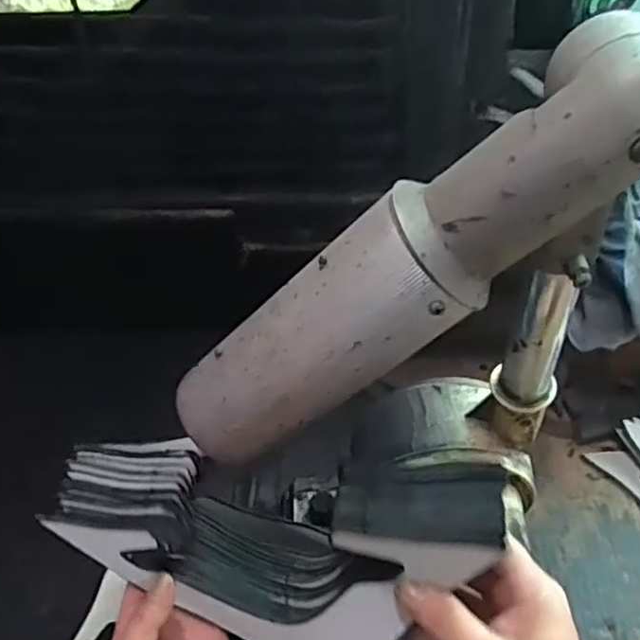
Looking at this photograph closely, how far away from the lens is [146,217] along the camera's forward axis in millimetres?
665

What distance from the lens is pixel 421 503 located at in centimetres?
32.8

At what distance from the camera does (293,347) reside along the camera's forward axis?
311 mm

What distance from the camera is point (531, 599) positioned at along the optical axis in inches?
12.42

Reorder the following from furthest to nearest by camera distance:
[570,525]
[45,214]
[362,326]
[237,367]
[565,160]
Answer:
[45,214] > [570,525] > [237,367] > [362,326] > [565,160]

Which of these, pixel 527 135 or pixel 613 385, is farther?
pixel 613 385

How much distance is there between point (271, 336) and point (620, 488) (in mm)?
468

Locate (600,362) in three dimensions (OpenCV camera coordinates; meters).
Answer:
(0.309, 0.050, 0.733)

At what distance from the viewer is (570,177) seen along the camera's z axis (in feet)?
0.83

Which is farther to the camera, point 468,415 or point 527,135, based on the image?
point 468,415

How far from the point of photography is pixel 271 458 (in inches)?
26.68

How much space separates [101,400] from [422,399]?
1.190 ft

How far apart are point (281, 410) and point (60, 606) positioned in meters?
0.40

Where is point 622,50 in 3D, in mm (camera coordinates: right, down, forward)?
(105, -92, 246)

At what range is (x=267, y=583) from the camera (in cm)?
40.5

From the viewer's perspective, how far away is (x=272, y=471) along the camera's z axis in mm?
666

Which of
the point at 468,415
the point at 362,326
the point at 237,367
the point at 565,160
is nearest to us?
the point at 565,160

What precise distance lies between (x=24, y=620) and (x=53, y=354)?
0.25 meters

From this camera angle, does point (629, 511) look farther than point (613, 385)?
No

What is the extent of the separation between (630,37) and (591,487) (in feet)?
1.61

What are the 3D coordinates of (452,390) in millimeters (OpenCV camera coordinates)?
(92, 51, 461)

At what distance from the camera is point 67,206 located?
0.66m

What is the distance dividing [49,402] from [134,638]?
13.44 inches
